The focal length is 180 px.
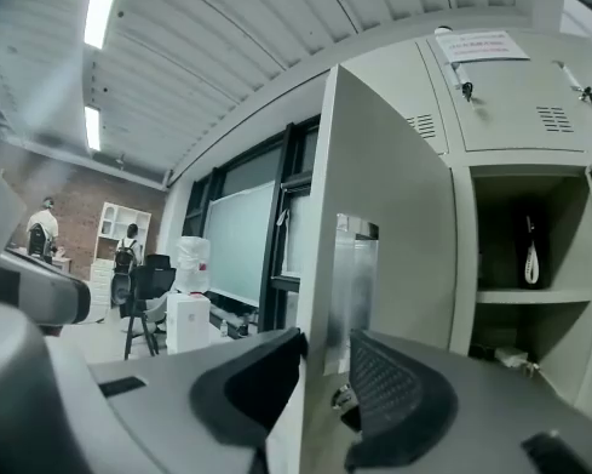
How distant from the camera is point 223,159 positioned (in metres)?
2.678

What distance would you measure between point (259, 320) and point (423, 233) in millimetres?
1563

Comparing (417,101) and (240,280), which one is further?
(240,280)

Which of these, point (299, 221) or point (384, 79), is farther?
point (299, 221)

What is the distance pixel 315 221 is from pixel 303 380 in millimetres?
102

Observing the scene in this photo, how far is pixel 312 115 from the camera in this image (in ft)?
5.310

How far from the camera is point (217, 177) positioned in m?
2.941

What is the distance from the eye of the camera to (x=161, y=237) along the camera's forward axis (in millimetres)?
3598

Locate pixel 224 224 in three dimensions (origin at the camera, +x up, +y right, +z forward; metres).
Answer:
(0.162, -0.953, 2.415)

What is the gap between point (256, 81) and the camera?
1.585 metres

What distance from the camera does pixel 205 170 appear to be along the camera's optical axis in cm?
306.1

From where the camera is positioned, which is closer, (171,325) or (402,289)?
(402,289)

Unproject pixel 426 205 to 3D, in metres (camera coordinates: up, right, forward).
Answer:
(0.033, 0.131, 0.156)

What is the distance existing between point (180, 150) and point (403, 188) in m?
3.861

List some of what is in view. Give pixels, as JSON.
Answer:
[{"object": "red brick wall", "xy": [74, 190]}, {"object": "white ribbed ceiling", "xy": [225, 51]}]

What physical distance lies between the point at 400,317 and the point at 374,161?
131 mm

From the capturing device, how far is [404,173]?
143mm

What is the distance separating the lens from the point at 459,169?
225mm
